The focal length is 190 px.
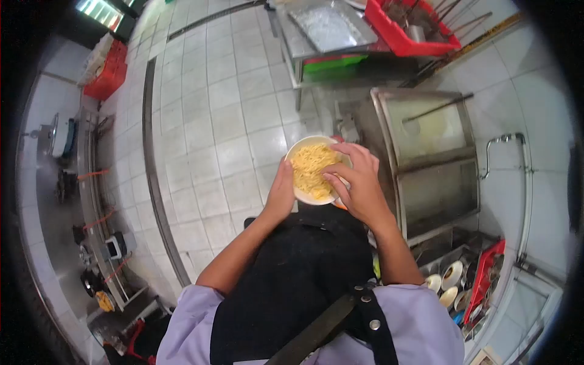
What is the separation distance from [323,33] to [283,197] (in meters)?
0.703

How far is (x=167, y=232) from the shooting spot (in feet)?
5.229

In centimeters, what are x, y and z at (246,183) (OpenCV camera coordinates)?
(-41.2, -5.1, 151.2)

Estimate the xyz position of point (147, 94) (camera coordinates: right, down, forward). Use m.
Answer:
(-1.679, -1.073, 1.406)

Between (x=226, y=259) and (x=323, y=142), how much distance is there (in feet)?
1.121

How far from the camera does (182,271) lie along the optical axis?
5.398 feet

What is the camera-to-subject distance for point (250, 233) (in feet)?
1.260

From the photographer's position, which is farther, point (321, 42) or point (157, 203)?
point (157, 203)

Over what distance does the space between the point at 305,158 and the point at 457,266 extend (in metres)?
0.962

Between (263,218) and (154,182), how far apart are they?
1820 millimetres

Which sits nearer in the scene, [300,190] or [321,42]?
[300,190]

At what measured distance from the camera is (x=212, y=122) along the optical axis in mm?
1462

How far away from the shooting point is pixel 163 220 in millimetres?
1580

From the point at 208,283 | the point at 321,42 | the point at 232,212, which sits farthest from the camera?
the point at 232,212

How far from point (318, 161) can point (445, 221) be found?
0.994m

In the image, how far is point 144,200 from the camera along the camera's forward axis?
60.20 inches

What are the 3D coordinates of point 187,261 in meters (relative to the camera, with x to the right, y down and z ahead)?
(-1.127, 0.744, 1.599)

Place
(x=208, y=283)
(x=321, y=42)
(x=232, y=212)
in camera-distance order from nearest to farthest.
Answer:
(x=208, y=283), (x=321, y=42), (x=232, y=212)

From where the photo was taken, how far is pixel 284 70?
1.380 metres

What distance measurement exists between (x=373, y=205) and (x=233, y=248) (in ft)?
0.993

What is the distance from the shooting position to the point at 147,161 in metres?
1.503

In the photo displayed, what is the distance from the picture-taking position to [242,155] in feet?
4.906
